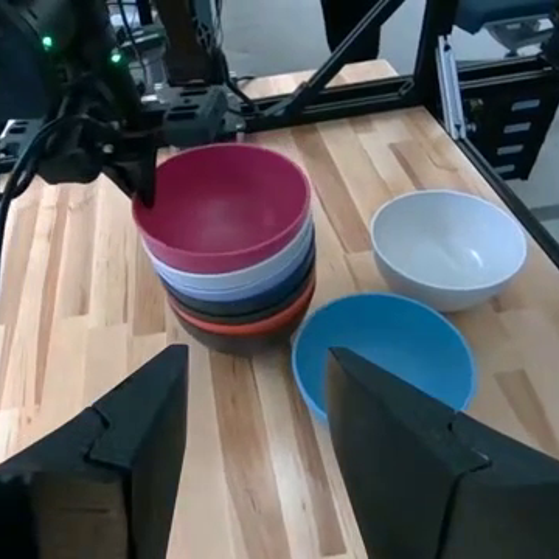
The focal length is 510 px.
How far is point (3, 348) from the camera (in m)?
0.579
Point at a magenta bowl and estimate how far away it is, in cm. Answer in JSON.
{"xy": [224, 218], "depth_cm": 48.2}
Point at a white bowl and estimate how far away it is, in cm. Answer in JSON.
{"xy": [449, 241], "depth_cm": 57.4}
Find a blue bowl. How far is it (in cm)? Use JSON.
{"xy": [379, 325], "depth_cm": 49.0}
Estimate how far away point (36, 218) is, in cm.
74.2
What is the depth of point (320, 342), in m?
0.489
